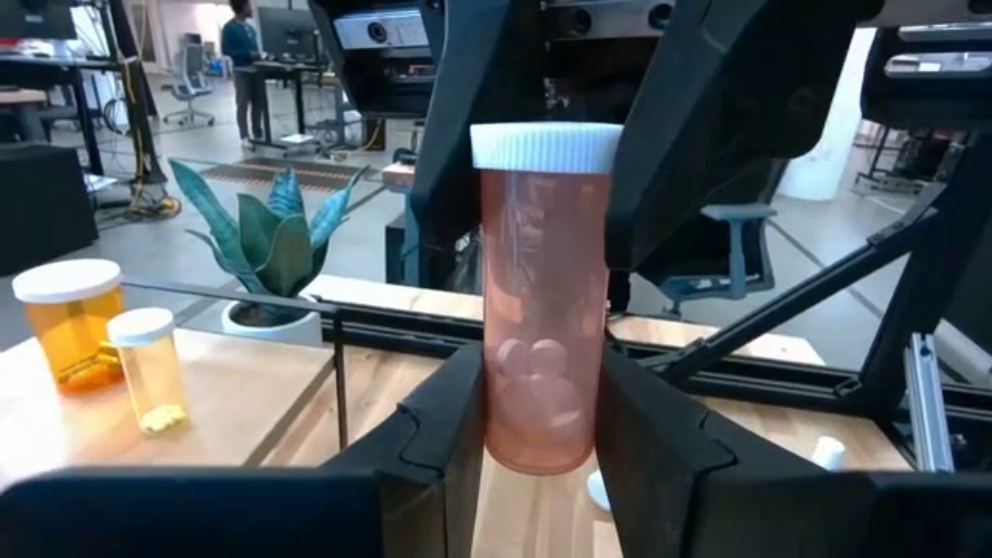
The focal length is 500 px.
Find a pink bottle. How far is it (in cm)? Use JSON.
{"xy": [543, 160], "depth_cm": 7.8}
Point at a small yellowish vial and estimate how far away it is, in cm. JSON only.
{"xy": [140, 330], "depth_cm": 23.9}
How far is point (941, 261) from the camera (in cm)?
48.9
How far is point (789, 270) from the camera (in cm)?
307.1
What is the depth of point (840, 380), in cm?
59.1
